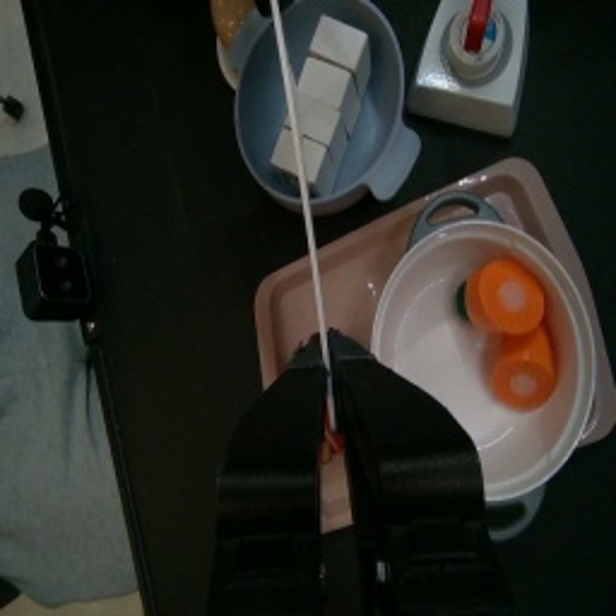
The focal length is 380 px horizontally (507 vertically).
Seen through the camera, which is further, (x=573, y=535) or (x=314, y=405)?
(x=573, y=535)

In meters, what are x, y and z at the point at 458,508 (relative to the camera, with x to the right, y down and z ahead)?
(0.028, 0.029, 0.071)

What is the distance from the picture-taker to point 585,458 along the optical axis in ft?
0.769

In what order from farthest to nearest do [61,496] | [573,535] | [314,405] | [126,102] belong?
[61,496] → [126,102] → [573,535] → [314,405]

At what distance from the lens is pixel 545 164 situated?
0.256 metres

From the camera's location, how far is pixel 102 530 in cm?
48.1

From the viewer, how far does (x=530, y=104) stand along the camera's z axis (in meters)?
0.263

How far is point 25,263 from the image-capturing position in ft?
1.018

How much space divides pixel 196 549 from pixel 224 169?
0.231 metres

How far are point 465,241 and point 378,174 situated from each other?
62mm

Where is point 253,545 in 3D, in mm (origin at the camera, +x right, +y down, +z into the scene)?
(-10, 34, 70)

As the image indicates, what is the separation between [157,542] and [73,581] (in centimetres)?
31.9

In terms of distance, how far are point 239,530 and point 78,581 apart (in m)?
0.579

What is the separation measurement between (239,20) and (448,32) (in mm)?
152

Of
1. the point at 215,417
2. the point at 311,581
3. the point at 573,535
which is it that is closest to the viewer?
the point at 311,581

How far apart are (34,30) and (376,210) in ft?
1.337

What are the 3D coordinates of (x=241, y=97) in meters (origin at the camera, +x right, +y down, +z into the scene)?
(-0.047, -0.109, 0.261)

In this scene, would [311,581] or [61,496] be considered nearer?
[311,581]

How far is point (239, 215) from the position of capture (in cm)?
31.4

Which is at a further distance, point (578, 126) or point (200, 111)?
point (200, 111)

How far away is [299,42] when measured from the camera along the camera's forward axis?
26.5 cm

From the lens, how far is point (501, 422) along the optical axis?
24.7 cm

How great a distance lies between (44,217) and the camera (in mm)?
341
